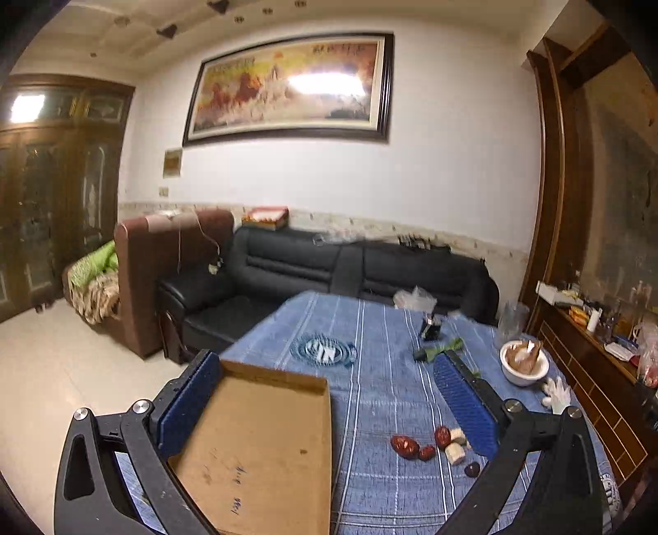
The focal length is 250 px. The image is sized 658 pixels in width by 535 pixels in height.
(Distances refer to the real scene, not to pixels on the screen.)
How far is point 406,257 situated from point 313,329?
100.6 centimetres

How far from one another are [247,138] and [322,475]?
84.20 inches

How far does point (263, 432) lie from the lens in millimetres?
317

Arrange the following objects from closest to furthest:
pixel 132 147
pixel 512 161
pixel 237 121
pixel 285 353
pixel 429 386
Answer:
pixel 429 386, pixel 285 353, pixel 512 161, pixel 237 121, pixel 132 147

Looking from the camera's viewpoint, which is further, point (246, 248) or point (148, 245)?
point (246, 248)

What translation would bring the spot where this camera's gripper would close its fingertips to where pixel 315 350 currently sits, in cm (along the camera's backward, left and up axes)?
(-43.5, 2.9, -13.5)

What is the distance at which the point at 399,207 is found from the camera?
161.3 cm

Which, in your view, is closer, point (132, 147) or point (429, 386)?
point (429, 386)

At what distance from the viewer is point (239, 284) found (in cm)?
164.2

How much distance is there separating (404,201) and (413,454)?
1562 millimetres

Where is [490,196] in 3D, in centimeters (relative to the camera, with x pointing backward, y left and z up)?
(-141.5, -111.3, 55.2)

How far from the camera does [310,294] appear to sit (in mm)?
839

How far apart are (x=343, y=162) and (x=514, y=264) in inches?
56.01

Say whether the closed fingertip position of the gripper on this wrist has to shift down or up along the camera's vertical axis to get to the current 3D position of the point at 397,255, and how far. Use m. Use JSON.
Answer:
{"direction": "up", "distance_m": 0.163}

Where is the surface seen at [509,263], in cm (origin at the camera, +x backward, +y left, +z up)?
(-145.6, -128.5, 9.5)

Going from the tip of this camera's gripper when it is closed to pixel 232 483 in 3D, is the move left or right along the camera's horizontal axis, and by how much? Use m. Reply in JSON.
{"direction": "left", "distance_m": 0.119}

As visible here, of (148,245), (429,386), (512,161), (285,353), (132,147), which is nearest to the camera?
(429,386)

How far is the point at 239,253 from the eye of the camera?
1697 millimetres

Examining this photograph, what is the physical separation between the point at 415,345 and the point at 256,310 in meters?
1.082

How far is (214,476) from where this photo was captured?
0.223 m

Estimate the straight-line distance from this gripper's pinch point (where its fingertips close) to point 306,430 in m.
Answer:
0.293

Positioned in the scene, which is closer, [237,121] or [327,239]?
[327,239]

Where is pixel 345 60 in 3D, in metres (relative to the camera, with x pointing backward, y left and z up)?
(-1.396, -0.135, 1.648)

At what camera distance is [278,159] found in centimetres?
174.7

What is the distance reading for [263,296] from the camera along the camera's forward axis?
159.8 cm

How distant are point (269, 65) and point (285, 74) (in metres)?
0.221

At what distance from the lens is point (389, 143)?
1.516m
